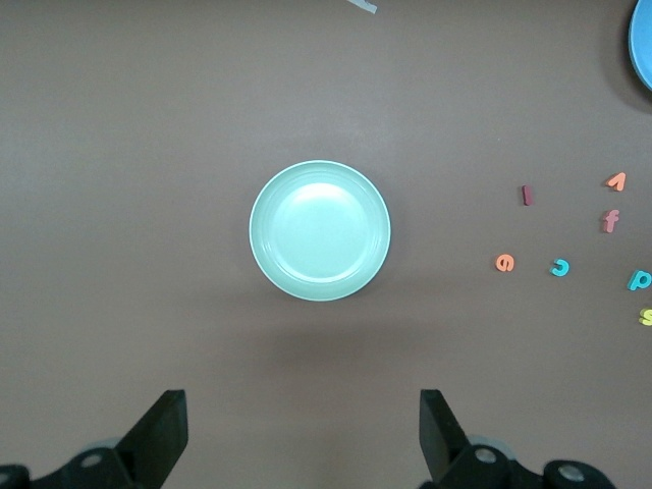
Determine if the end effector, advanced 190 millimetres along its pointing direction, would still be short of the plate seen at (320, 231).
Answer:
yes
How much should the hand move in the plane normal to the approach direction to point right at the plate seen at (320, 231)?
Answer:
left: 3 millimetres, up: 51 millimetres
